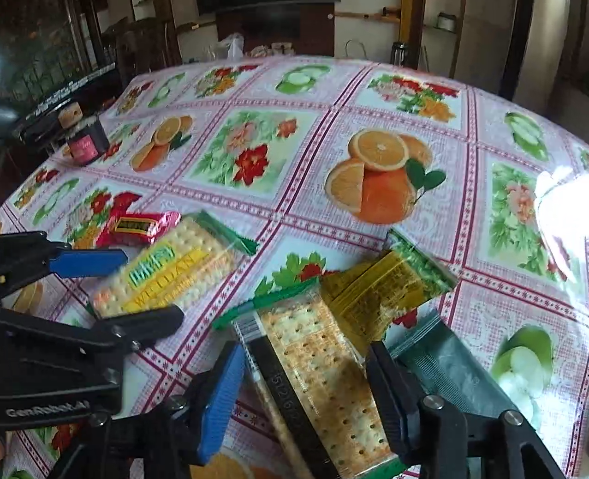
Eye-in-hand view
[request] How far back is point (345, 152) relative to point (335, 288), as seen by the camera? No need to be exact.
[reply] 7 centimetres farther.
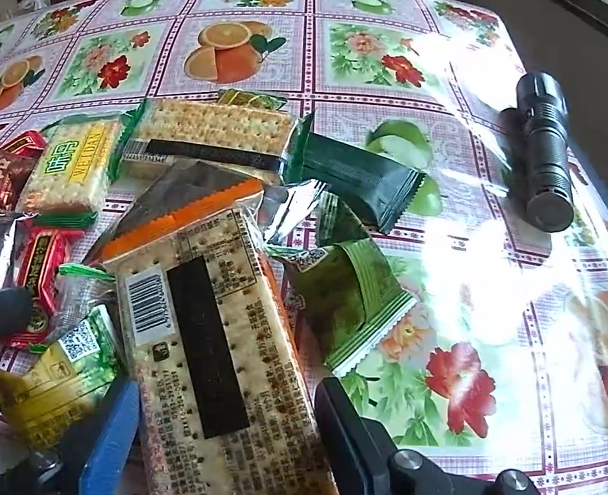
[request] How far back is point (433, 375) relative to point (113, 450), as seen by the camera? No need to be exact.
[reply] 7 centimetres farther.
